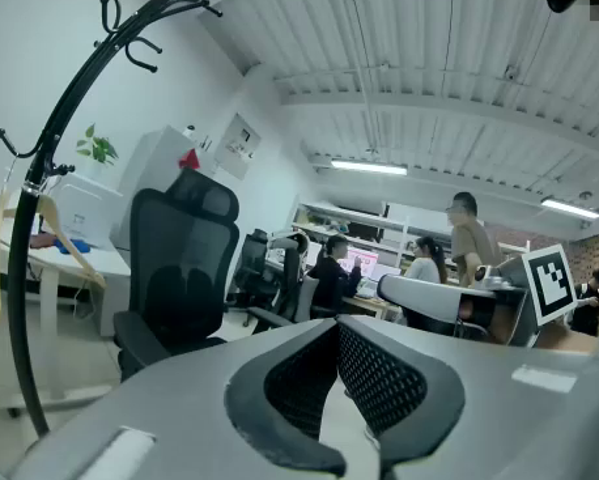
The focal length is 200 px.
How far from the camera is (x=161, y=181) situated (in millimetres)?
1152

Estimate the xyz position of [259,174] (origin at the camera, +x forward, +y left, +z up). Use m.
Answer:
(2.348, 0.505, 0.793)

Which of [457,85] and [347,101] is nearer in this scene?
[457,85]

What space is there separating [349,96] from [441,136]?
127.0 centimetres

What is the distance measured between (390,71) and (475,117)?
3.144 ft

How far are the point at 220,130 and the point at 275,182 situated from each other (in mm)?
1200

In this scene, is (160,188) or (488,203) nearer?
(160,188)

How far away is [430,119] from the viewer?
168.0 cm

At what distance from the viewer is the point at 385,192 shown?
10.857 ft

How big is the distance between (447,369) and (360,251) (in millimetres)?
2652

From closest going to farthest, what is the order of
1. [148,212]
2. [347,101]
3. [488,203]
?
[148,212]
[347,101]
[488,203]

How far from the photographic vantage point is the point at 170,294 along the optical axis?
70.9cm

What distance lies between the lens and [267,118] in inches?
83.71

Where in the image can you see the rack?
[22,268]

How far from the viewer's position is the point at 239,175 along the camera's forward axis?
2.10 m

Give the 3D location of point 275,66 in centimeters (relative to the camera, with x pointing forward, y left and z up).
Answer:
(176.4, 35.2, 196.1)

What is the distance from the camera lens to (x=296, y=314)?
62.19 inches

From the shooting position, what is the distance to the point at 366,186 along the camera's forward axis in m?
3.47
